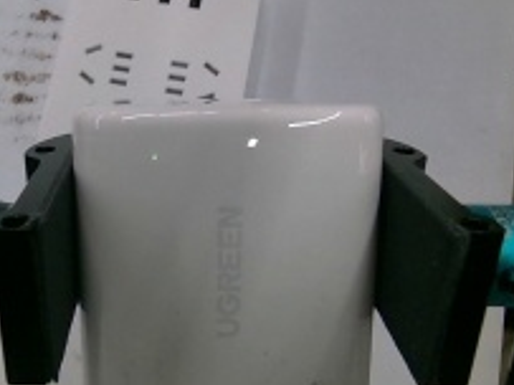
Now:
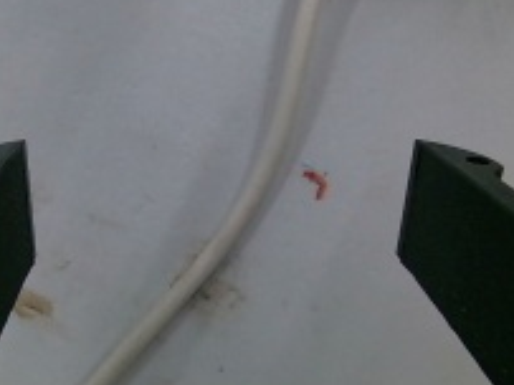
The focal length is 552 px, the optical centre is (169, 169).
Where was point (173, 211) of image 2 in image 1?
out of view
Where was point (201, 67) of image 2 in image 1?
out of view
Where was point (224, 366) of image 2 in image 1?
out of view
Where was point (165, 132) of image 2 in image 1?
out of view
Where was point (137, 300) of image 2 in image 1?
out of view
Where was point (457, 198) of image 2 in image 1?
on the gripper
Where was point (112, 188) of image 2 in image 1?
out of view
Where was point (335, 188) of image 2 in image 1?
out of view
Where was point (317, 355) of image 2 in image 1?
out of view
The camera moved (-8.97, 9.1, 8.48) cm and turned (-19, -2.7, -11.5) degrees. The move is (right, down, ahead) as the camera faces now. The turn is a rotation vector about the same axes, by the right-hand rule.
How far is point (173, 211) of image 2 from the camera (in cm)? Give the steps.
Same point in image 1: out of view, so can't triangulate
Depth by eye ≈ 19.6 cm
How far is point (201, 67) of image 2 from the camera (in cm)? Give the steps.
Same point in image 1: out of view, so can't triangulate
Depth by eye ≈ 18.9 cm
